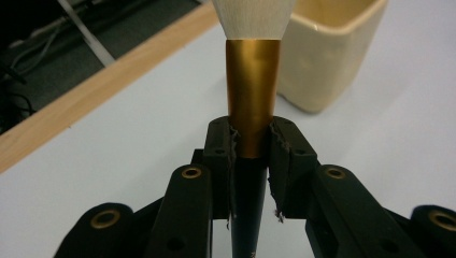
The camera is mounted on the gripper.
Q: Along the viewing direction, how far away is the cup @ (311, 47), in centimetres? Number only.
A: 19.4
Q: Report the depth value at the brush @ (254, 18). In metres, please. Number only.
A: 0.071
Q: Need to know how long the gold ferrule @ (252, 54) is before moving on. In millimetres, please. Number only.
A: 43
